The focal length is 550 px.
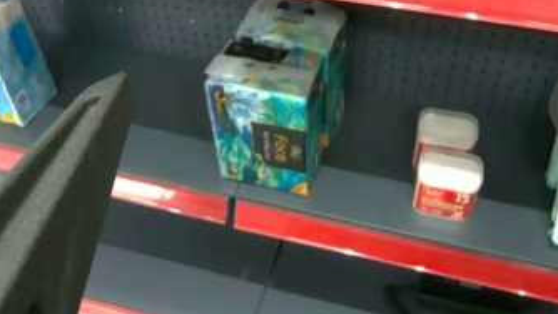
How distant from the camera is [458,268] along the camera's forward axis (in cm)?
70.5

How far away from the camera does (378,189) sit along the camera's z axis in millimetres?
773

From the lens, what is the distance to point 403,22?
2.632ft

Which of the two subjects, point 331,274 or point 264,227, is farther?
point 331,274

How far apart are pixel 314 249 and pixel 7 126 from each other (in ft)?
1.943

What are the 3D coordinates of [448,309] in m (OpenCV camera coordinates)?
(0.313, 0.278, 1.013)

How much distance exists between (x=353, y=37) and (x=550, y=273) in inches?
16.95

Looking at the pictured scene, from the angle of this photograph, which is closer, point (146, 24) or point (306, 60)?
point (306, 60)

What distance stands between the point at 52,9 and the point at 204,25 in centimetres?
29.7

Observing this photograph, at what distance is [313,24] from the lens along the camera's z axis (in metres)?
0.731

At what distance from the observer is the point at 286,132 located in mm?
685

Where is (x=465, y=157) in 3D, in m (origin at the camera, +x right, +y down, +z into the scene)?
(0.245, 0.001, 0.708)

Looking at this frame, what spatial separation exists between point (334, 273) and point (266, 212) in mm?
367

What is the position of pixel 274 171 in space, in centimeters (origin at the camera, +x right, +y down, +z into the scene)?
(-0.3, 1.8, 74.4)

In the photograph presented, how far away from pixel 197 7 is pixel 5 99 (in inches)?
12.54

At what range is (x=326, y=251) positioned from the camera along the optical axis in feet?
3.600

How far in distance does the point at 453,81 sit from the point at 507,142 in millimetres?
125

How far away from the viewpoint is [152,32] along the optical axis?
95.0cm

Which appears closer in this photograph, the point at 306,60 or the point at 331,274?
the point at 306,60

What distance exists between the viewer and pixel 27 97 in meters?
0.845

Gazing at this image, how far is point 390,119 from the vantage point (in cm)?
87.2
